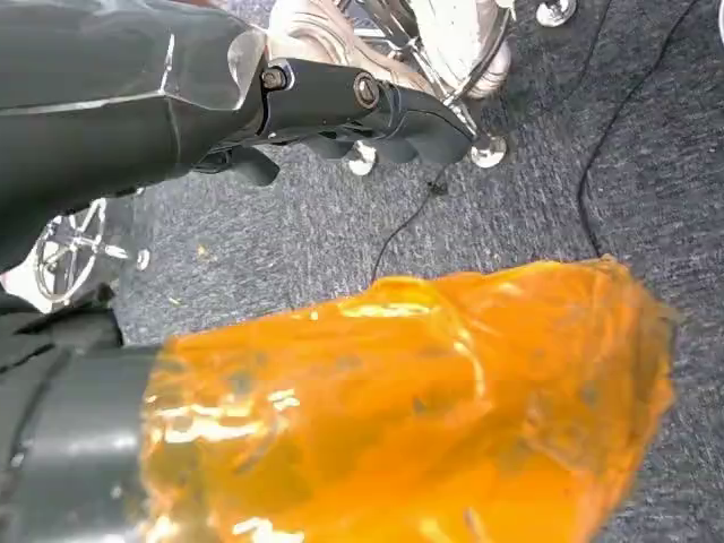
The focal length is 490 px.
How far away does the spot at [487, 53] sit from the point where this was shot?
Measured from the camera, the spot at [487, 53] is 532 mm away.
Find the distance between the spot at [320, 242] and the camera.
The picture puts the spot at [320, 242] at a depth of 676 mm.
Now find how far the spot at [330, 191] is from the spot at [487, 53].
A string stretched from the spot at [487, 53] to the spot at [330, 191] would measure 267 mm.
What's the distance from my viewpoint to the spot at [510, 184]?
The spot at [510, 184] has a depth from the camera of 571 mm.
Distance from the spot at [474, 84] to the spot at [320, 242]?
Measured in 3D, the distance from the spot at [320, 242] to the spot at [474, 84] is 281 mm.
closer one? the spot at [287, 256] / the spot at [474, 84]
Comparing how far the spot at [287, 256] and the spot at [474, 84] are from the camera, the nearer is the spot at [474, 84].
